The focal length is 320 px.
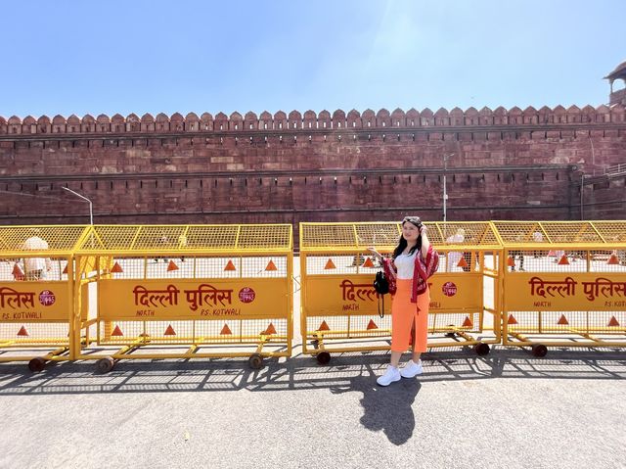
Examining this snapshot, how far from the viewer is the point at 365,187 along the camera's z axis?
21.7 meters

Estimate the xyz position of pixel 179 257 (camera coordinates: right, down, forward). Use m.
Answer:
(-1.78, 0.30, 4.24)

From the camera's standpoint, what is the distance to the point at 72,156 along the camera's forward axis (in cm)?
2130

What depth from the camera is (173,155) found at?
2158 centimetres

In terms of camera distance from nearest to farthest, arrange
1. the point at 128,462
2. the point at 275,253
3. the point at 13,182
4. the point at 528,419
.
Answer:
the point at 128,462
the point at 528,419
the point at 275,253
the point at 13,182

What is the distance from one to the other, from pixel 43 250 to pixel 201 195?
18.0 m

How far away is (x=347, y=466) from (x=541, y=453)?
1468 mm

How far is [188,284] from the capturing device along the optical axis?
4.16 meters

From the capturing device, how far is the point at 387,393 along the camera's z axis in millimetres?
3273

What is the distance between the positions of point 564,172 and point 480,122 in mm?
6529

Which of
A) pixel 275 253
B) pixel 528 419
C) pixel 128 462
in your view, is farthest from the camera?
pixel 275 253

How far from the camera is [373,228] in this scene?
4.76m

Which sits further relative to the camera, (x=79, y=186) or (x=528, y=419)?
(x=79, y=186)

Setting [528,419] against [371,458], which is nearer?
[371,458]

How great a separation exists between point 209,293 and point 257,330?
165cm

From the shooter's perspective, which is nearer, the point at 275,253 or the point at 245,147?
the point at 275,253

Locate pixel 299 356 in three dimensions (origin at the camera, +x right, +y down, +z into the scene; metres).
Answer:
(-0.18, 1.68, 4.37)

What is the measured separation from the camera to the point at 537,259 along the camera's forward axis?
4.66m

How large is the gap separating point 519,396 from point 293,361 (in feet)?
8.33

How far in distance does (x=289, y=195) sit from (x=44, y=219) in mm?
16500

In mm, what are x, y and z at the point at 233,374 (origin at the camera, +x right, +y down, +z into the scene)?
(-959, 1683, 3824)

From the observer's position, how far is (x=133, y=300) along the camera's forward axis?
416 centimetres

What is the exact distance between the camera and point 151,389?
3.48 m
